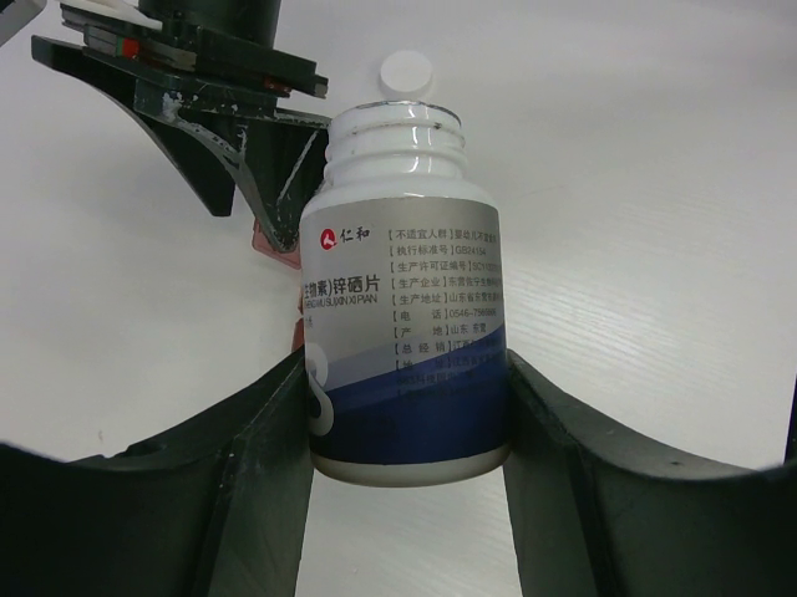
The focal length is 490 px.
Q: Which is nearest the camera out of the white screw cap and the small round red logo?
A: small round red logo
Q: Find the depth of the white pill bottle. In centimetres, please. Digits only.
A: 10.1
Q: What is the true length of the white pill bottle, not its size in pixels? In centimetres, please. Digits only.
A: 8.3
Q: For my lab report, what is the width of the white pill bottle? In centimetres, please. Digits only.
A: 4.7
